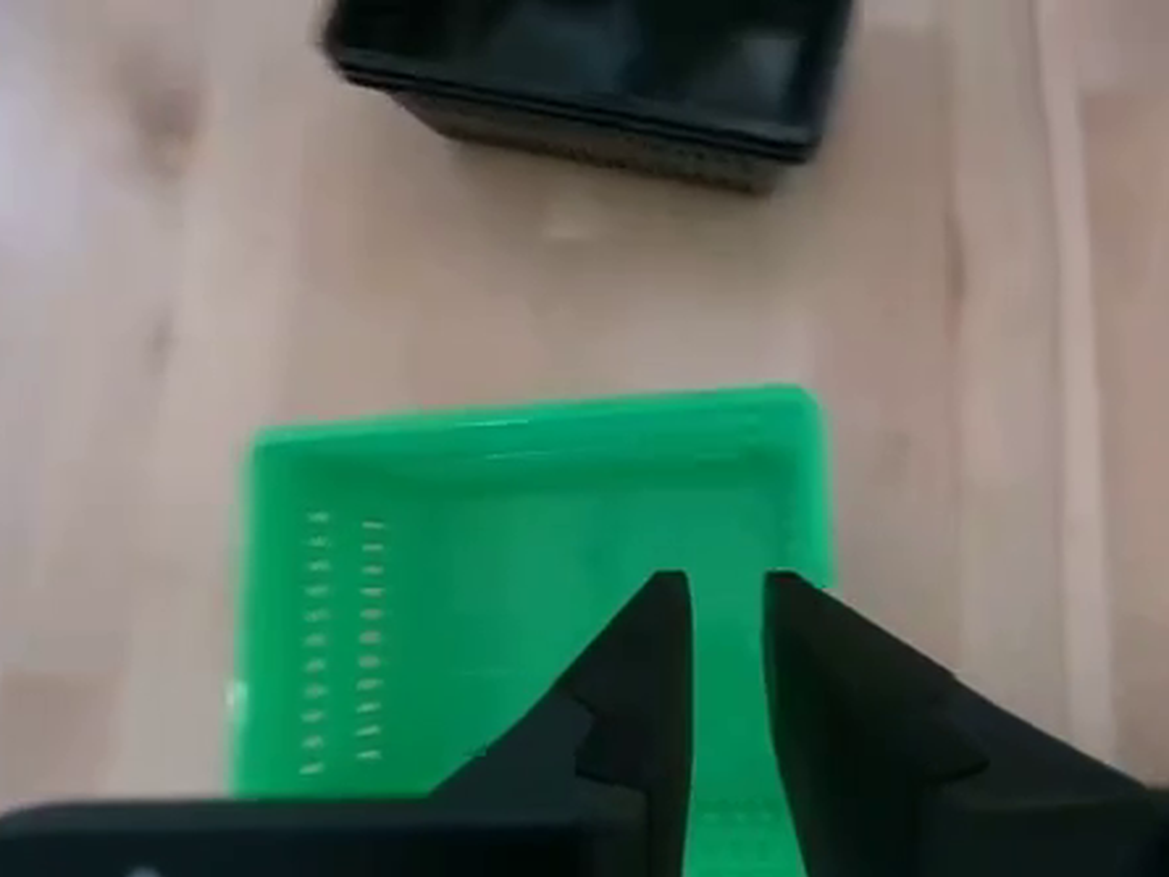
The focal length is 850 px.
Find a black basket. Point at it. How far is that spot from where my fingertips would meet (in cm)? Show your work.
Where the fingertips would meet: at (736, 616), depth ≈ 10.9 cm
Black basket: at (681, 119), depth ≈ 24.4 cm
Forward = object depth - fingertip depth = 24.4 - 10.9 = 13.5 cm
Right of the fingertips ≈ -0.3 cm
Down from the fingertips ≈ -12.1 cm
Total distance = sqrt(forward^2 + right^2 + down^2) = sqrt(13.5^2 + (-0.3)^2 + (-12.1)^2) = 18.1 cm
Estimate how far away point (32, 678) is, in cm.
30.0
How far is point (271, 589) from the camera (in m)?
0.22
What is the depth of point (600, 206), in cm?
30.7
